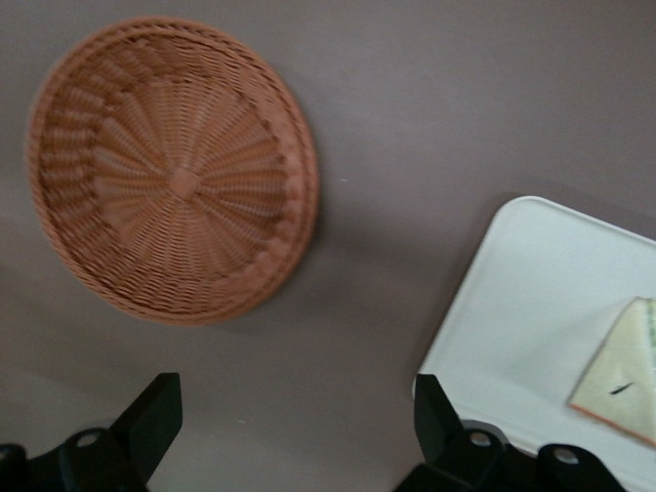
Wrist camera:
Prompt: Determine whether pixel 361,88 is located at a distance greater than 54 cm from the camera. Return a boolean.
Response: False

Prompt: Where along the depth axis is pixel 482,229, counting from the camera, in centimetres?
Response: 41.0 cm.

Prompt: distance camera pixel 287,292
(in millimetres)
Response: 452 mm.

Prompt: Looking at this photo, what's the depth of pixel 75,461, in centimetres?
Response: 9.5 cm.

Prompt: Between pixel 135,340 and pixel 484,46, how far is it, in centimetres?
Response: 50.6 cm.

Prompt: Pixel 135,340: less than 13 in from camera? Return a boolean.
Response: False

